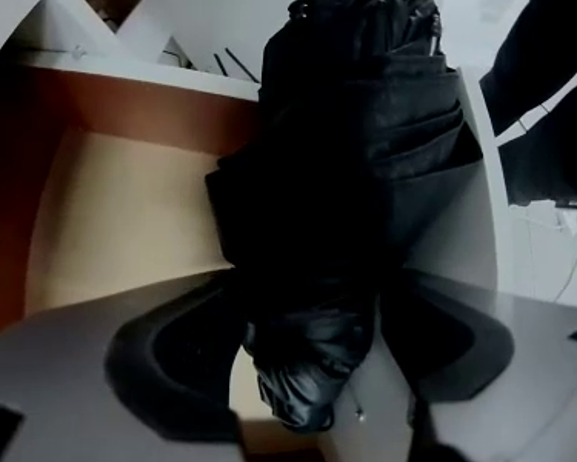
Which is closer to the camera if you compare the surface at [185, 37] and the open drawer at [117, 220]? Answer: The open drawer at [117, 220]
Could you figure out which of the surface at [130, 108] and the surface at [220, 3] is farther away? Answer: The surface at [220, 3]
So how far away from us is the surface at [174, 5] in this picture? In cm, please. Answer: 43.1 centimetres
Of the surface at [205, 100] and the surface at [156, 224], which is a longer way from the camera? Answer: The surface at [156, 224]
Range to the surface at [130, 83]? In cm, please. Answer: 9.6 centimetres
